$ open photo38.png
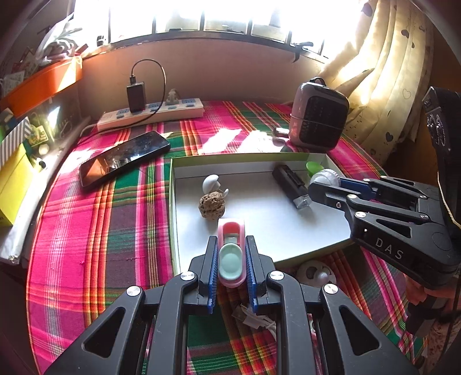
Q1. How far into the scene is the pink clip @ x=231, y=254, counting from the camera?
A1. Approximately 103 mm.

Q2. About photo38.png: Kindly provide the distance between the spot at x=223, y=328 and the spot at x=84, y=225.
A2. Approximately 200 mm.

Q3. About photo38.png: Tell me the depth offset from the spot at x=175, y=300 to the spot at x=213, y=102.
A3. Approximately 399 mm.

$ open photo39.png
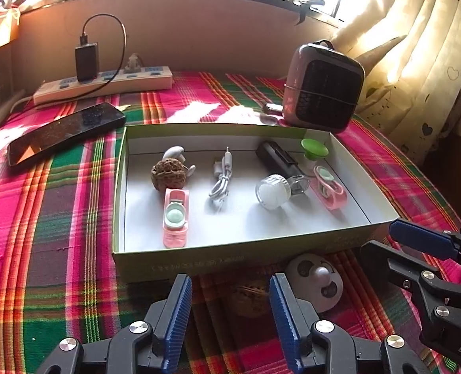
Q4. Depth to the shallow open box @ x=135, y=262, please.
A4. Approximately 126 mm.

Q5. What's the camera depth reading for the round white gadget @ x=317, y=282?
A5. Approximately 146 mm.

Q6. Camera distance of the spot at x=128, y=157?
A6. Approximately 230 mm.

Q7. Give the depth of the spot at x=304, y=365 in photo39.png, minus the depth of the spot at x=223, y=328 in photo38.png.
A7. -65 mm.

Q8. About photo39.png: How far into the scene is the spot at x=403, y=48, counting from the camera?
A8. Approximately 469 mm.

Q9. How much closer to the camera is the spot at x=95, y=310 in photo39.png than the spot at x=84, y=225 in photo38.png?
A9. 43 mm.

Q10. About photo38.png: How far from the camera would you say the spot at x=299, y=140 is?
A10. Approximately 311 mm.

